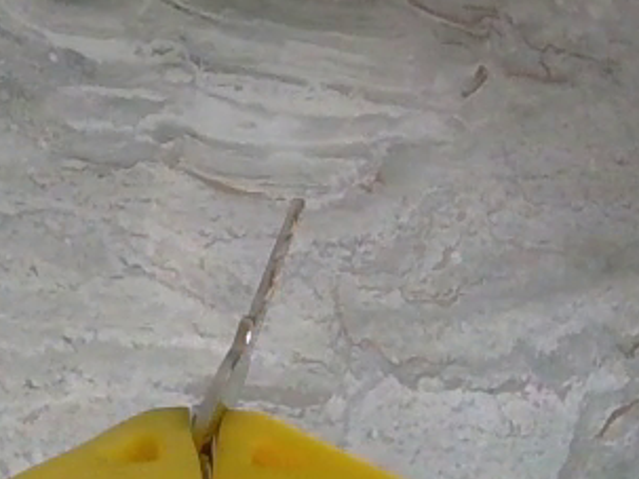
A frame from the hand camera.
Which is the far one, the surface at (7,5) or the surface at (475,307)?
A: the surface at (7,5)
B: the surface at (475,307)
B
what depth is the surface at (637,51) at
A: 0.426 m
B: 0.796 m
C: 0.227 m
A
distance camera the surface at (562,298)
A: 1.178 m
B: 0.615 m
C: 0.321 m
C
